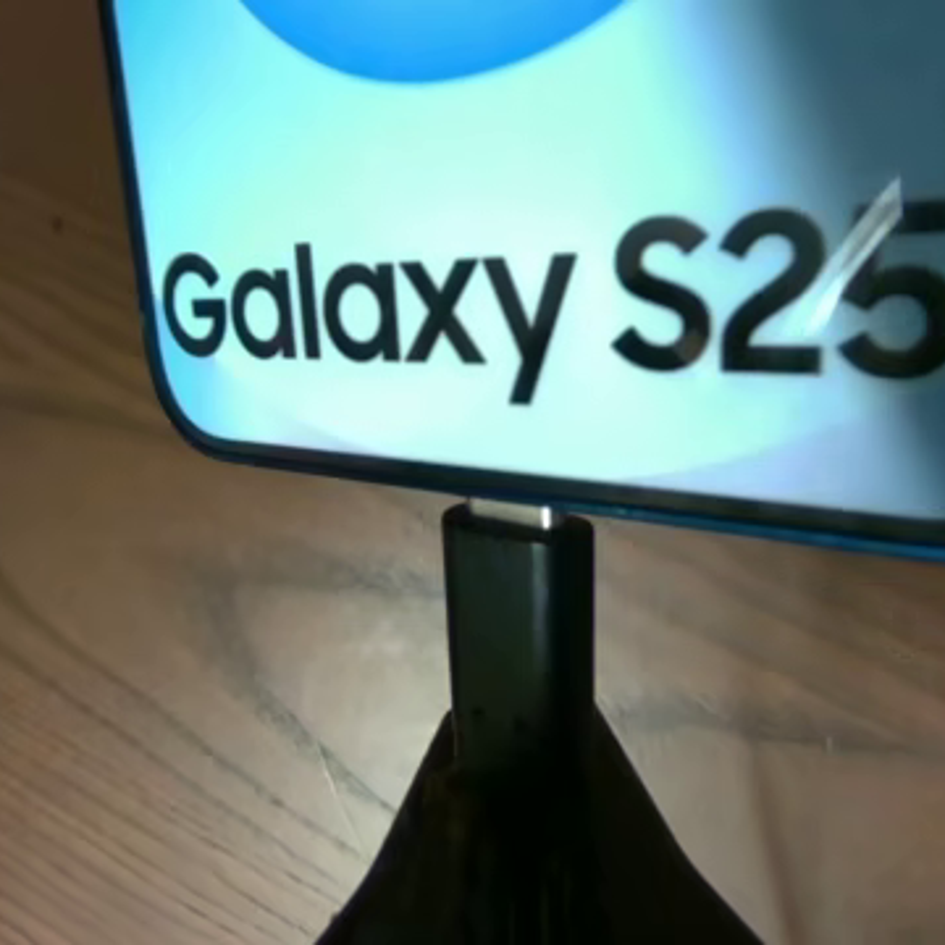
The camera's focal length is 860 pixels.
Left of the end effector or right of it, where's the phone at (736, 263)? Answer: Right, I think.
